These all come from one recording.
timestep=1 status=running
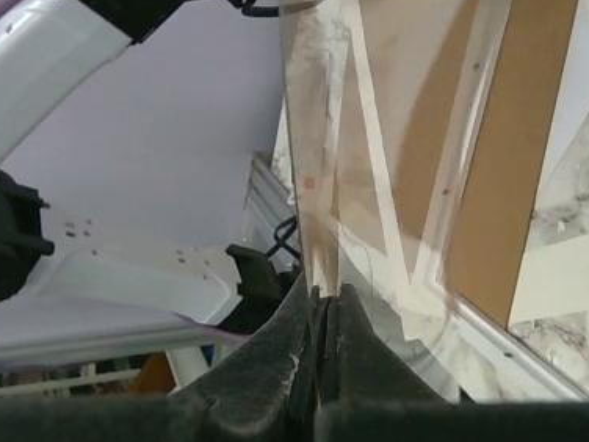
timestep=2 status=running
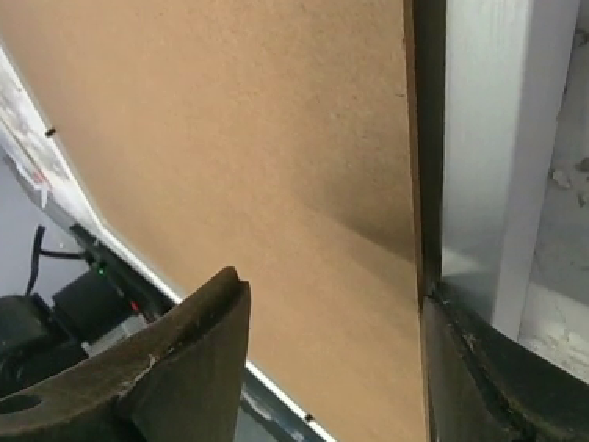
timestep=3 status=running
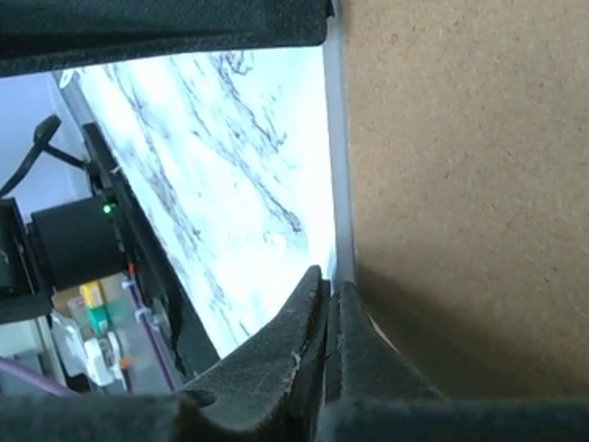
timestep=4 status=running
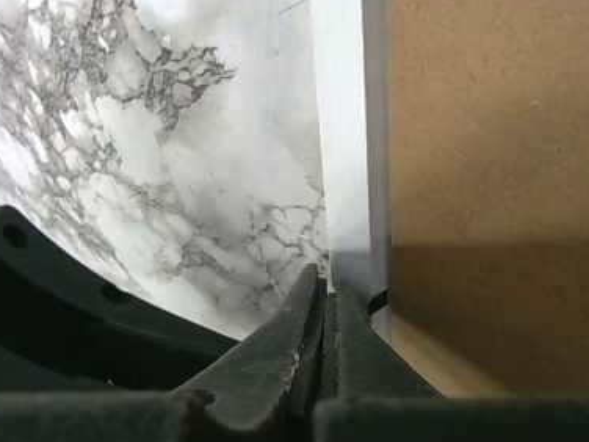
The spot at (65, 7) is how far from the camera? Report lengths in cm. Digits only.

26.6

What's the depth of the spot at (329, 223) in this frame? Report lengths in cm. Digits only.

14.5

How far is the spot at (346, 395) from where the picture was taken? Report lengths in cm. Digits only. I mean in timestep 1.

8.0

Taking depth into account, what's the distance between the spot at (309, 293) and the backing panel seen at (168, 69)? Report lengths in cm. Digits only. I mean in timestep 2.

9.2

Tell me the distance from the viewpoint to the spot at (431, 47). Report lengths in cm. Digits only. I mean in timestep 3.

10.6

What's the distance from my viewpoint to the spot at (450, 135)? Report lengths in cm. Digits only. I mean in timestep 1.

50.2

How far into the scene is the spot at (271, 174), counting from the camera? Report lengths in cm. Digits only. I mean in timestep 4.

18.7

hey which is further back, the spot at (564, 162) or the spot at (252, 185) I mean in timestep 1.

spot at (252, 185)

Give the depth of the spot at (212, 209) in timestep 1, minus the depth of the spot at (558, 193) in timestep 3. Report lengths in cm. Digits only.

85.3

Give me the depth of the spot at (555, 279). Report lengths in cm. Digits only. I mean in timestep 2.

13.4

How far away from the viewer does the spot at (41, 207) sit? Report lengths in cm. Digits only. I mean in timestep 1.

50.8

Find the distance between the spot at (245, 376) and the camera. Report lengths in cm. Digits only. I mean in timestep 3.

8.9

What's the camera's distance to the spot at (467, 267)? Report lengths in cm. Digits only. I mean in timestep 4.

12.1

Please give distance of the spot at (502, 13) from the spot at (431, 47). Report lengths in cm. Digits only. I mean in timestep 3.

1.9

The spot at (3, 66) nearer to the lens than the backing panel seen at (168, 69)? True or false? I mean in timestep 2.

False.

